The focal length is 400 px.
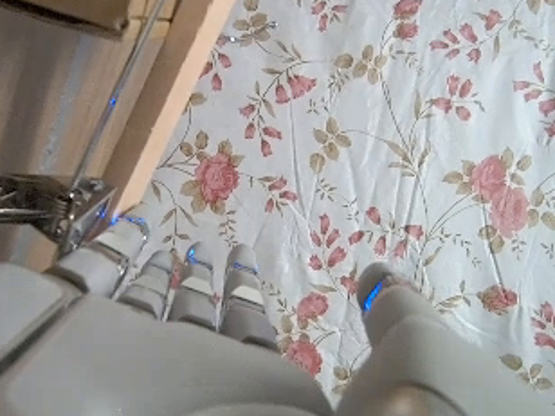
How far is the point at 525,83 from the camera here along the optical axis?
24.07 inches

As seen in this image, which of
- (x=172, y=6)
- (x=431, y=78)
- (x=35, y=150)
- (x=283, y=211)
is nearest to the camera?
(x=172, y=6)

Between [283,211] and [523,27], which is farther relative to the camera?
[523,27]

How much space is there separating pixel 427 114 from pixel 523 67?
145mm

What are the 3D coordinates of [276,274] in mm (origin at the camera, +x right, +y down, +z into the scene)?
(-5, 81, 523)

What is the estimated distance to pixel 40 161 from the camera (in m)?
0.215

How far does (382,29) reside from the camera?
1.923 feet

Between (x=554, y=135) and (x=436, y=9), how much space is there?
22.1 centimetres

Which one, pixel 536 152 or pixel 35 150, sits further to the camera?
pixel 536 152

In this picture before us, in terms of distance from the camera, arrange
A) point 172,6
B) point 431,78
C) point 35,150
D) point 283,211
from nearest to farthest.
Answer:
point 172,6, point 35,150, point 283,211, point 431,78

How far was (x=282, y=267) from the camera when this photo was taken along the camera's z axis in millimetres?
525

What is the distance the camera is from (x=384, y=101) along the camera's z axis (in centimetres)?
57.6

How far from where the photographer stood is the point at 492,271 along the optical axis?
0.577m

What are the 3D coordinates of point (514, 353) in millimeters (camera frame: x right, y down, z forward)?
(303, 179, 569)

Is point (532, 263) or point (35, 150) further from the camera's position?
point (532, 263)

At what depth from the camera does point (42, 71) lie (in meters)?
0.195

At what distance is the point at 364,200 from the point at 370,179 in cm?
2.8

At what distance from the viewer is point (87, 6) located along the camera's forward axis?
115mm

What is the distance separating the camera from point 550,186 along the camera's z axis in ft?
1.970

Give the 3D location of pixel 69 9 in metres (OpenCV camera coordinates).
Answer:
(-0.062, -0.054, 0.114)

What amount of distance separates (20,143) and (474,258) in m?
0.553

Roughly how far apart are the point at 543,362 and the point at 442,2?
46.4 centimetres

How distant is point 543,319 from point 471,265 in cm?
11.4
